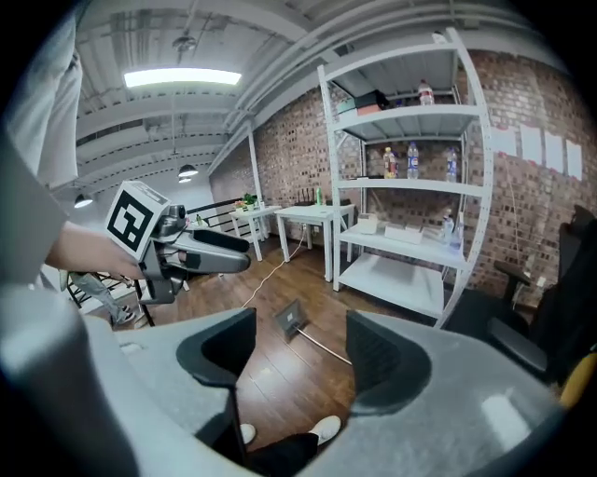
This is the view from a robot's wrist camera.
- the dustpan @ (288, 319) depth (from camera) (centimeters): 99.1
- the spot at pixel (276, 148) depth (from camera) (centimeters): 211.8
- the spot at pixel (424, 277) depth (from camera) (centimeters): 104.2
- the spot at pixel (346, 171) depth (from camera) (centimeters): 148.6
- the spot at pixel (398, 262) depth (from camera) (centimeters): 132.7
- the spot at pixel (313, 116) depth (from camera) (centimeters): 147.0
